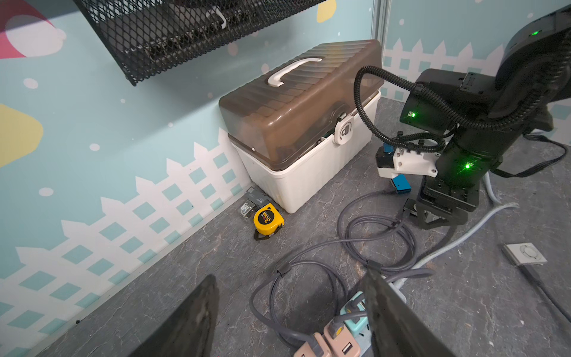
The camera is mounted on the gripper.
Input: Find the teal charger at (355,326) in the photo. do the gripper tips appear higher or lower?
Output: higher
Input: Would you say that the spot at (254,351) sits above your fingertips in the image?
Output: no
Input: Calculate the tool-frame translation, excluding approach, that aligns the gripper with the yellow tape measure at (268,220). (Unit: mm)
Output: 41 to the left, 179 down
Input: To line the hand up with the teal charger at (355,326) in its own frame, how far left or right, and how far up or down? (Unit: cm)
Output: 8.3 to the right, 18.2 down
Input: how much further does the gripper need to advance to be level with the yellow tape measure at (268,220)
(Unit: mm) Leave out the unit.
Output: 265
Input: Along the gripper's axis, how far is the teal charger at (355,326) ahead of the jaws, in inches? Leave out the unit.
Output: 3.1
